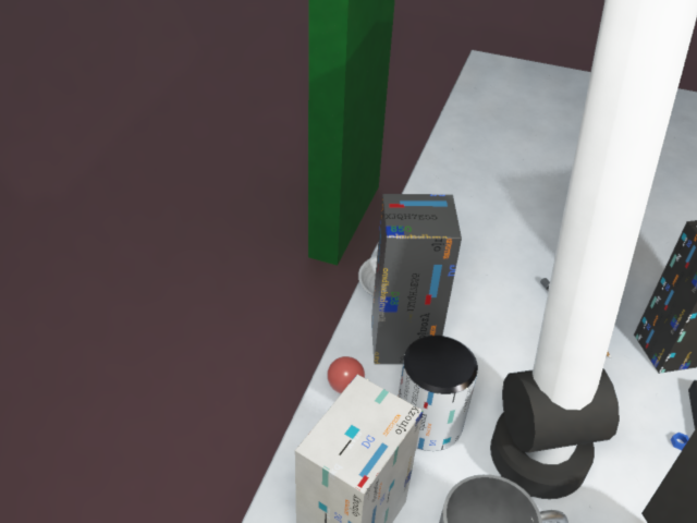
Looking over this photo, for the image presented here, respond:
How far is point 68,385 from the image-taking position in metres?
1.966

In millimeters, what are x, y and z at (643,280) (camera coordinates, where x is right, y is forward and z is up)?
(386, 999, -25)

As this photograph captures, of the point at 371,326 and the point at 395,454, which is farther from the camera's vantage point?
the point at 371,326

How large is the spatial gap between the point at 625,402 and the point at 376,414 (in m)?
0.362

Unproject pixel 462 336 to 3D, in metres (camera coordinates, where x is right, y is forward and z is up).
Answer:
(0.138, 0.916, -0.091)

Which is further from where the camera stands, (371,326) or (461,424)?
(371,326)

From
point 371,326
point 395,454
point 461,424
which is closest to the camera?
point 395,454

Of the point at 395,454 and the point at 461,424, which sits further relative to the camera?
the point at 461,424

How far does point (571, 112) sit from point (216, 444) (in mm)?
1156

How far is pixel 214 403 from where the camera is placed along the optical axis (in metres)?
1.945

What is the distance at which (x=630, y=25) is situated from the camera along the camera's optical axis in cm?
50.4

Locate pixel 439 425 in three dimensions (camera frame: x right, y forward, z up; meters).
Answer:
(0.092, 0.760, -0.166)

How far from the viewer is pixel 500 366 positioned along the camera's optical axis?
0.885m

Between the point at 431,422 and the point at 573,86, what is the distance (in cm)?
82.0

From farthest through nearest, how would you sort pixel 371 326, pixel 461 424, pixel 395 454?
pixel 371 326, pixel 461 424, pixel 395 454

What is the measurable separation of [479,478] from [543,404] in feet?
0.298

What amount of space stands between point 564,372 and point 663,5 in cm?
32.1

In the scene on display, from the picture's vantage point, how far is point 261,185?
2.612 meters

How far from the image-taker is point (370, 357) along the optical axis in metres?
0.886

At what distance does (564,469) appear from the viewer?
751mm

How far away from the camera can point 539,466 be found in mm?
752

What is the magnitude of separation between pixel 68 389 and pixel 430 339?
58.07 inches

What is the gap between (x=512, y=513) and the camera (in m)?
0.694
